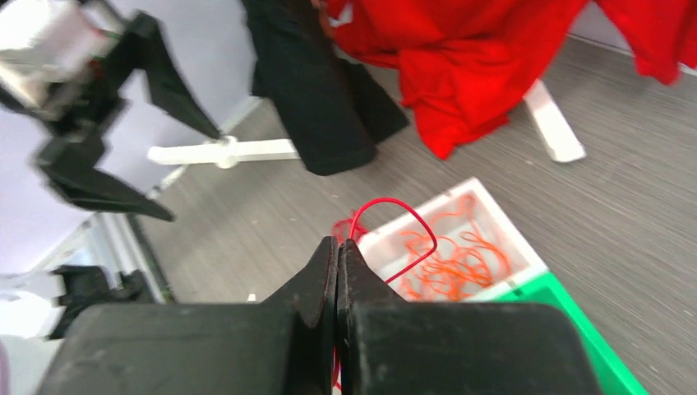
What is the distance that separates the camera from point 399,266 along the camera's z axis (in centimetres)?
44.8

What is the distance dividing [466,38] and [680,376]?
469mm

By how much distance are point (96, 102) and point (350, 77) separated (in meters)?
0.426

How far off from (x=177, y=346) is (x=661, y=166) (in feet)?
1.733

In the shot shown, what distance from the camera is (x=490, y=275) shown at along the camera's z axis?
1.320 feet

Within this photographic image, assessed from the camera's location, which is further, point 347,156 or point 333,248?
point 347,156

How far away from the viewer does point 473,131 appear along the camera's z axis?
1.604ft

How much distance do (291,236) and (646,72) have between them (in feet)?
1.507

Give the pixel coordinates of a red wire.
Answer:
[435,243]

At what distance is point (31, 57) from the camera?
0.190 metres

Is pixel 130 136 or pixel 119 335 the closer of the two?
pixel 119 335

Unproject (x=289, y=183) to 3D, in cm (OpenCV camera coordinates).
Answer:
(-8.8, -2.9, 57.9)

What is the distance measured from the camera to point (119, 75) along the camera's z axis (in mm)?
276

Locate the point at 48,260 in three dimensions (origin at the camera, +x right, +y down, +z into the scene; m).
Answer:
(-0.584, 0.116, 0.695)

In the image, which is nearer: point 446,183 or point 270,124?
point 446,183

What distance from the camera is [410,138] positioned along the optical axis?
1.761 feet

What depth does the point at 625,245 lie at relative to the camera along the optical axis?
375mm

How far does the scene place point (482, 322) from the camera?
3.2 cm
